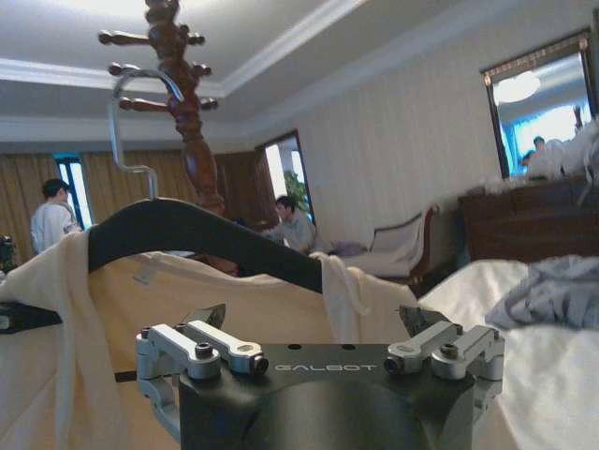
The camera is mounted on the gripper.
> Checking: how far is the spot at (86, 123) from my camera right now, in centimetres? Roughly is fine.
Looks like 405 centimetres.
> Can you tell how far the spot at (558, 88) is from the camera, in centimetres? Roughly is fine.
It's roughly 278 centimetres from the lens.
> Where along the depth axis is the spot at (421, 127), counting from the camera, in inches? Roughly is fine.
144 inches from the camera.
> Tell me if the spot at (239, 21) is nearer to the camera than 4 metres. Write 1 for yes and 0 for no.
1
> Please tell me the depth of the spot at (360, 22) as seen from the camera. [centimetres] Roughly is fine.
I'd estimate 309 centimetres.
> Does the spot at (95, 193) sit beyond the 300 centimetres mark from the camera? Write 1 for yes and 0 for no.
1
